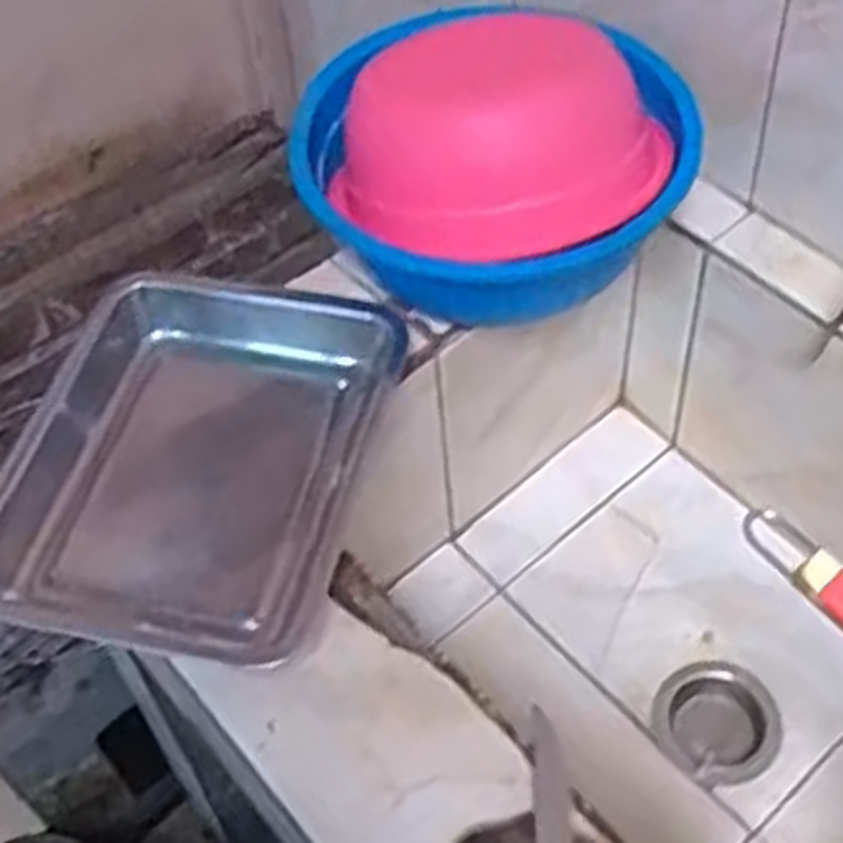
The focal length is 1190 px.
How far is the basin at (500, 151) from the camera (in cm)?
90.5
